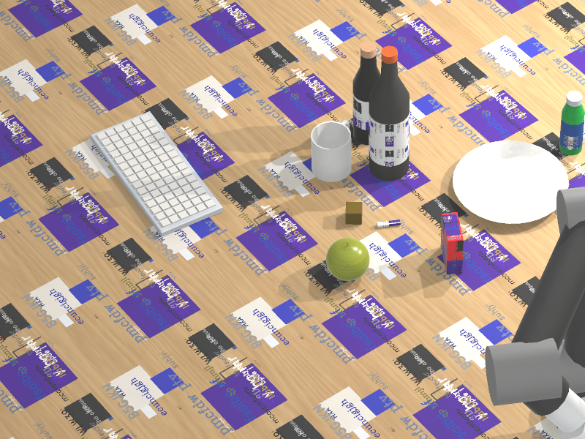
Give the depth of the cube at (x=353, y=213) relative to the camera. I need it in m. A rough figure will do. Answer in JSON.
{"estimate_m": 4.8}
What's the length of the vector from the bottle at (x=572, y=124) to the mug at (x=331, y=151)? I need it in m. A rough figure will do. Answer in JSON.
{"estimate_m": 0.5}
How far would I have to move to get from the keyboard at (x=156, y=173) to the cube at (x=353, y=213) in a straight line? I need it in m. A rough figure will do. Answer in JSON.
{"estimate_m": 0.4}
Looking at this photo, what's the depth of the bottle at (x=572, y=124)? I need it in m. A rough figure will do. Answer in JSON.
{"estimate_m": 4.9}
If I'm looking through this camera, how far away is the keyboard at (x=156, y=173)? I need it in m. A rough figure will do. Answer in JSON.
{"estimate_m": 4.9}
